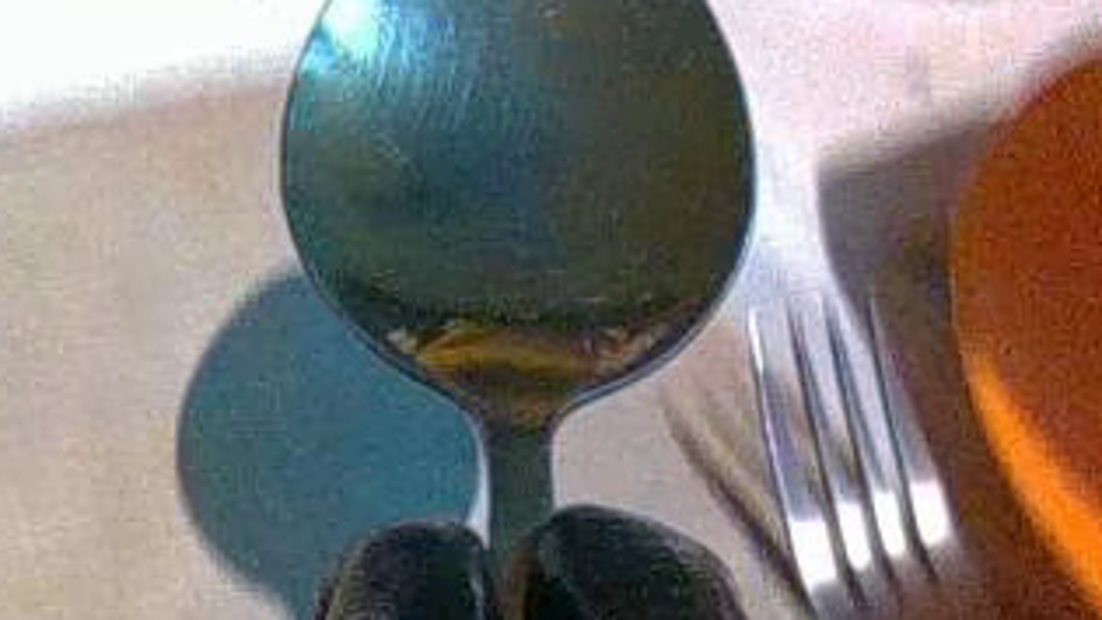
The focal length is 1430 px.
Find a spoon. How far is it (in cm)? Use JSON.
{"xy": [512, 138], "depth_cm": 13.3}
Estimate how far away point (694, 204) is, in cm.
13.2
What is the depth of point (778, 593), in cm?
18.8
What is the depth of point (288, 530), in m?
0.196
